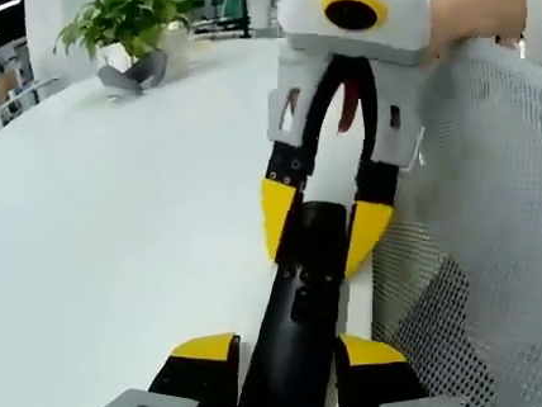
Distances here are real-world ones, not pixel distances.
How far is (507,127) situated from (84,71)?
286.2cm

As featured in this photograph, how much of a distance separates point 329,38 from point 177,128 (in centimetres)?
26.7

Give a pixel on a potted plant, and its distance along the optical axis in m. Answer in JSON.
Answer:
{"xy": [132, 14], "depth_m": 0.425}

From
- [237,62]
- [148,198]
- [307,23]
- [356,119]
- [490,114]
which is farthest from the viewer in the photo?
[237,62]

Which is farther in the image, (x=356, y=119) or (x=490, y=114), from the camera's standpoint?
(x=356, y=119)

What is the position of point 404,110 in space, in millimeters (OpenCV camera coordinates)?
(72, -51, 127)

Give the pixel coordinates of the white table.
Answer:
(62, 258)

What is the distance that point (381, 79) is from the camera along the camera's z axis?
126mm

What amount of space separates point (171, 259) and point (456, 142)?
0.728 ft

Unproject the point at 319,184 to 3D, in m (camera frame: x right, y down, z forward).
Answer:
(0.042, -0.016, 0.230)

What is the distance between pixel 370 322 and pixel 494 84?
0.186 m

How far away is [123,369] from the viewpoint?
109mm

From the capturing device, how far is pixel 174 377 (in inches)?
2.60

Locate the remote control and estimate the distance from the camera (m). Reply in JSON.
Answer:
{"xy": [296, 326], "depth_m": 0.117}

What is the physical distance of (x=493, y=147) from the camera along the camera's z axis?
0.415 feet

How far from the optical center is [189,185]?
0.765 feet

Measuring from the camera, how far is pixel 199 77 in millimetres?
557

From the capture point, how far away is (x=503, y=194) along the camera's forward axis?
0.113 m

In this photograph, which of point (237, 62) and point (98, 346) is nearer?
point (98, 346)

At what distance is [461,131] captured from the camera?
0.515 ft
